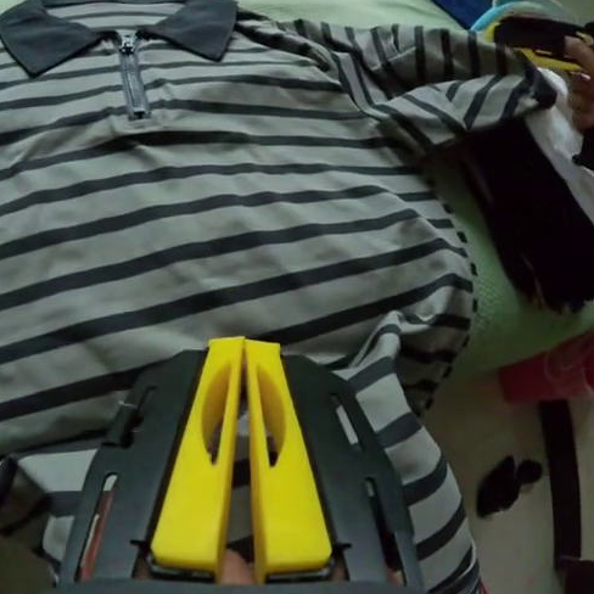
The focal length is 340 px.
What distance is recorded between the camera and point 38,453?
0.156m

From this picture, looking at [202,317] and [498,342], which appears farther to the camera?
[498,342]

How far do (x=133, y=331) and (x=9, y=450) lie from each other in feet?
0.412

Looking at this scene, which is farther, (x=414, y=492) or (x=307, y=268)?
(x=307, y=268)

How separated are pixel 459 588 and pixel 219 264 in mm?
306

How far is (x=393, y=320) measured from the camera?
0.942 ft

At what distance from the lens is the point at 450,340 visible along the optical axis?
0.332 m

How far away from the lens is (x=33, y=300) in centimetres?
19.1

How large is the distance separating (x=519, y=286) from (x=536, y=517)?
1.331 metres

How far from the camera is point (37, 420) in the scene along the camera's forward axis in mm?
172

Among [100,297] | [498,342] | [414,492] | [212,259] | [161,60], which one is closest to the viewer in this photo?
[414,492]

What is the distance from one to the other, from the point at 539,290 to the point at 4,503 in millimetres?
577

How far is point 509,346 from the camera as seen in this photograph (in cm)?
41.9

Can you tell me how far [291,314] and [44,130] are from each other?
26.6 centimetres

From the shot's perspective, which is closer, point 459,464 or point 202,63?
point 202,63

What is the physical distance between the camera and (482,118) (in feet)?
1.109

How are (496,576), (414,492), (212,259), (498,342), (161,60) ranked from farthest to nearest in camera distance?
(496,576), (498,342), (161,60), (212,259), (414,492)

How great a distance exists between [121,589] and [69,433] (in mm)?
194

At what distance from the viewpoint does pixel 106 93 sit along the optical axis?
26.1cm

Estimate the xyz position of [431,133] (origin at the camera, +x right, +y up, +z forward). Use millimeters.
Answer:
(155, 189, 360)

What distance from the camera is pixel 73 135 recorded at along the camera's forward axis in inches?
9.34

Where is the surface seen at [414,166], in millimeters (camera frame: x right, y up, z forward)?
(142, 159, 393)

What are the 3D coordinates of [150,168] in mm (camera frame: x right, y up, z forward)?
(-114, 108, 254)
